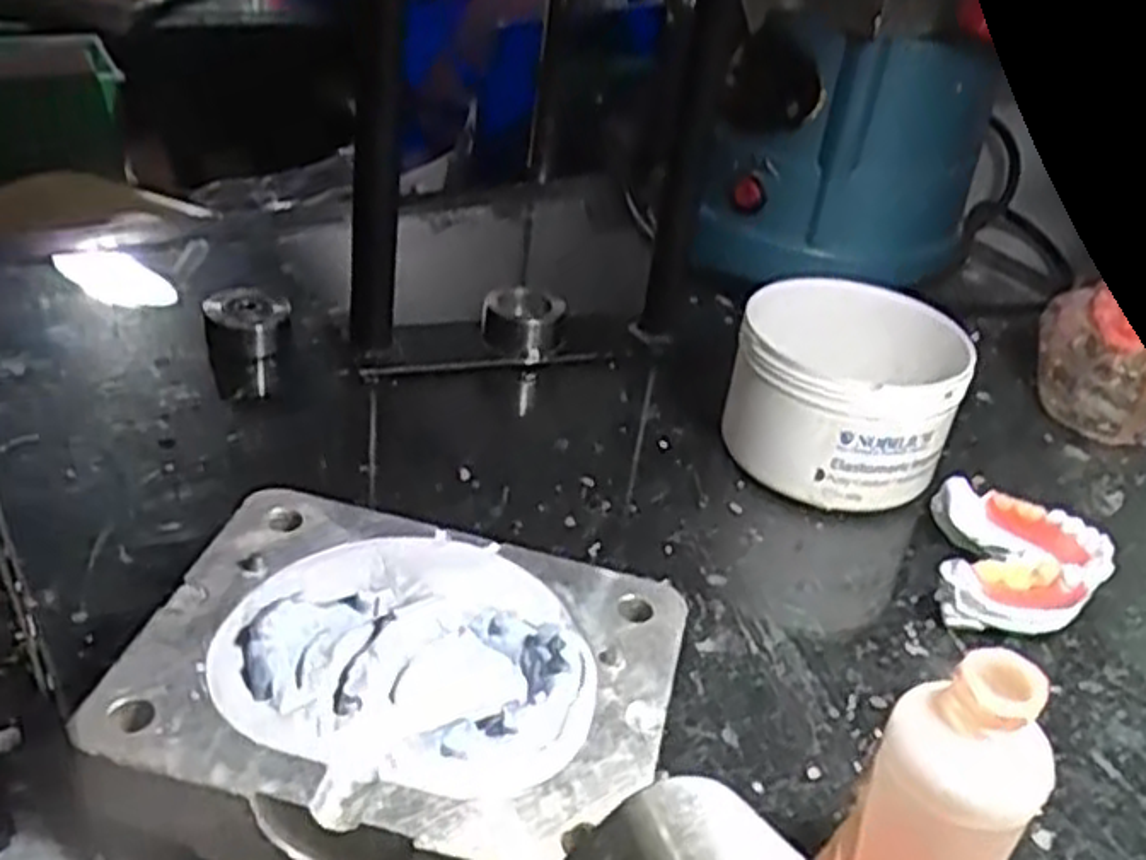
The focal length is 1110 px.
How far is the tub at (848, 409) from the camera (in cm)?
45.1
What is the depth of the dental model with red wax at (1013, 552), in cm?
39.9
